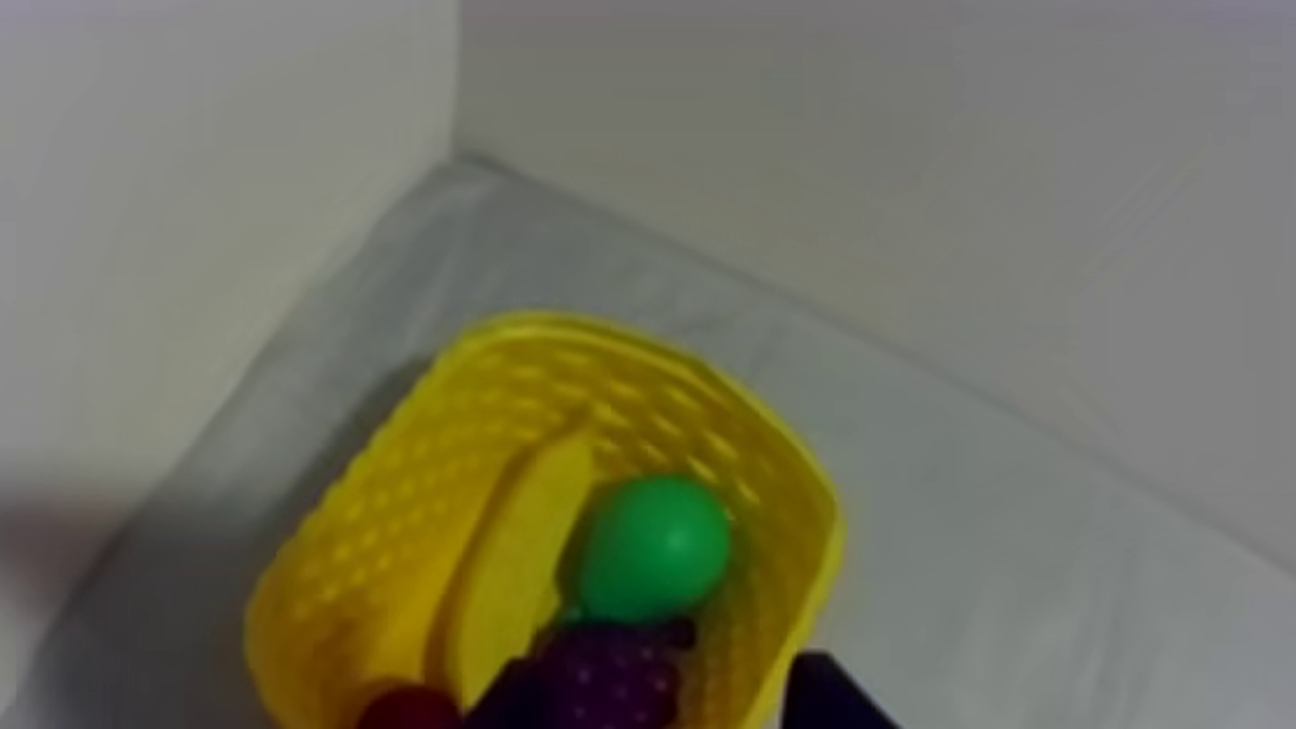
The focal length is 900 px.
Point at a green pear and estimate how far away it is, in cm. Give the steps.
Location: (653, 546)
Opposite edges: (584, 549), (728, 549)
Apparent span = 728 - 584 = 144 px
Physical span ≈ 6.7 cm
Distance = focal length · physical span / apparent span = 900 · 6.7 / 144 = 41.9 cm
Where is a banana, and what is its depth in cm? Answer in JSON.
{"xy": [512, 558], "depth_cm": 41.8}
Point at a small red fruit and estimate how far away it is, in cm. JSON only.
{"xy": [402, 727], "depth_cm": 33.0}
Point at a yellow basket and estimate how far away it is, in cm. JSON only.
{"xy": [751, 453], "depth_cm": 41.1}
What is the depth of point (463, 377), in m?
0.383
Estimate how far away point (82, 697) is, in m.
0.365
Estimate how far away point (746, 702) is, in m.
0.349
